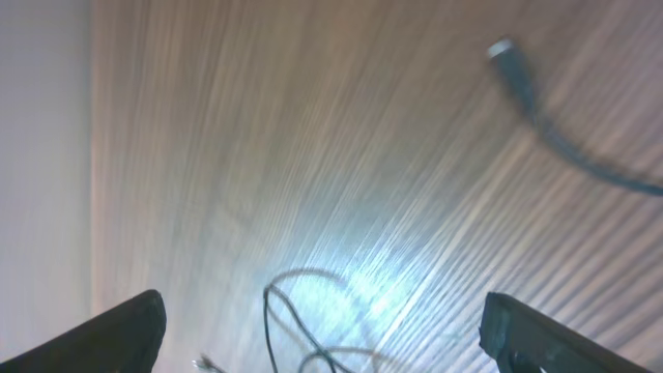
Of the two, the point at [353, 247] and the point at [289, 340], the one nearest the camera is the point at [353, 247].
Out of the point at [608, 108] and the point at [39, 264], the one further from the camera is the point at [39, 264].
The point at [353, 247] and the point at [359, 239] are 1.0 cm apart.
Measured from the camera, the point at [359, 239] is 28.0 cm away.
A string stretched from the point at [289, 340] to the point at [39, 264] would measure 52.0 cm.
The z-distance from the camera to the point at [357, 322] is 30.1 cm.
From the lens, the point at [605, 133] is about 17.7 cm away.
